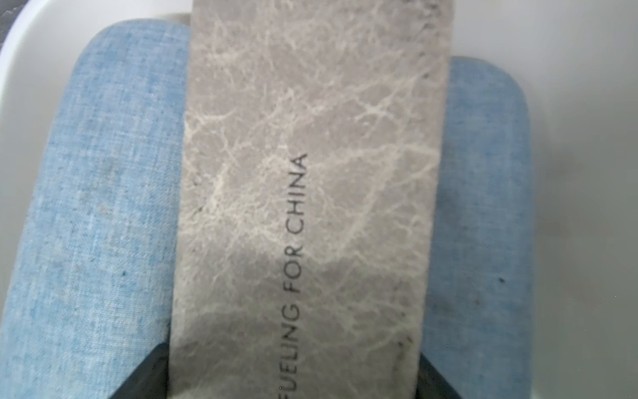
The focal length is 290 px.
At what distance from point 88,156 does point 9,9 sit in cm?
24.1

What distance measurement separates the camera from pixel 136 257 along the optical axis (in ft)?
0.275

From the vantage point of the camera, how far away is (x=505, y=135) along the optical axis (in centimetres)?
11.4

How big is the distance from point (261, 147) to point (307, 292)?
3.7cm

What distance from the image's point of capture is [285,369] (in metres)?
0.075

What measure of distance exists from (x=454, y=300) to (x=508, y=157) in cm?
5.1

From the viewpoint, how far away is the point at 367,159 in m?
0.073

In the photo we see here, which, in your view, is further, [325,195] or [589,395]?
[589,395]

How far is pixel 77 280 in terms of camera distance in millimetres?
84

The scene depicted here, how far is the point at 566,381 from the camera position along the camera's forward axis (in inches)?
5.49

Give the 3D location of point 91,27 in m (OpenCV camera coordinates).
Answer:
(-0.104, -0.073, 0.114)

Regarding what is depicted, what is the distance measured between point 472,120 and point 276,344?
0.329 ft

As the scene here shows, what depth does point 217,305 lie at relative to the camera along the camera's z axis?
0.245 ft

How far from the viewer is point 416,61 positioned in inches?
2.74

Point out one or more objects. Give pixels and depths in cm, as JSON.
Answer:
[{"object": "white tub", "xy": [12, 48], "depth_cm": 10.1}, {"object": "grey-beige case", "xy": [312, 157], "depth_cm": 7.3}, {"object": "blue case", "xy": [91, 224], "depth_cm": 8.5}]

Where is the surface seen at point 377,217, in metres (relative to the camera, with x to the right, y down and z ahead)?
(0.014, 0.004, 0.074)

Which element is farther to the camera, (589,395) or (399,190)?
(589,395)
